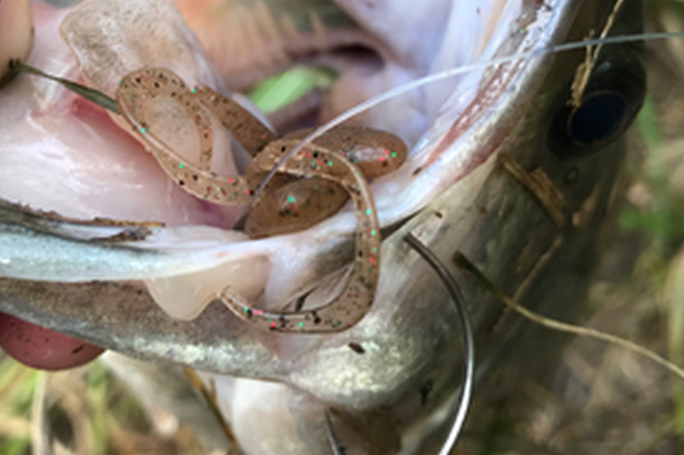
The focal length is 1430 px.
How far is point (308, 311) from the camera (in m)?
0.177
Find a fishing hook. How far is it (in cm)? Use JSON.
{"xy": [458, 416], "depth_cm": 19.0}
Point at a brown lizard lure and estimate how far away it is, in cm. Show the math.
Location: (283, 193)
Opposite edges: (136, 71), (378, 268)
Apparent size = √((378 − 136)² + (268 − 71)²) = 312 px
Actual size ≈ 4.1 cm
Distance = focal length × actual size ÷ apparent size = 1430 × 4.1 ÷ 312 = 18.8 cm
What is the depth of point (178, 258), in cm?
16.9
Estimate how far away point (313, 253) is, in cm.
17.4
